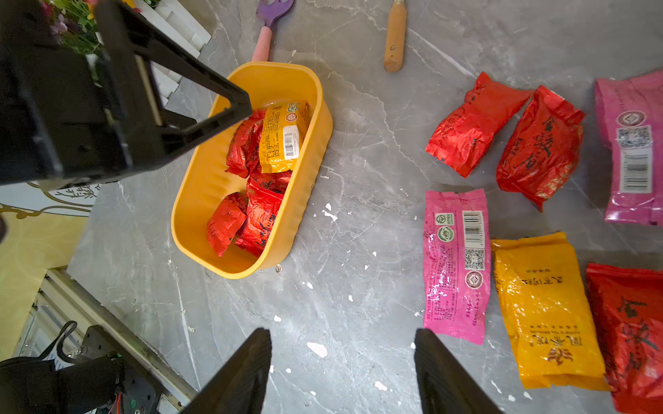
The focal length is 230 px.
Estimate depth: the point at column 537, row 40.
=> 25.5 cm
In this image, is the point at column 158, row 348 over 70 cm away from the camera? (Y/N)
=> N
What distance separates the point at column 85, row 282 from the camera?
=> 44.6 cm
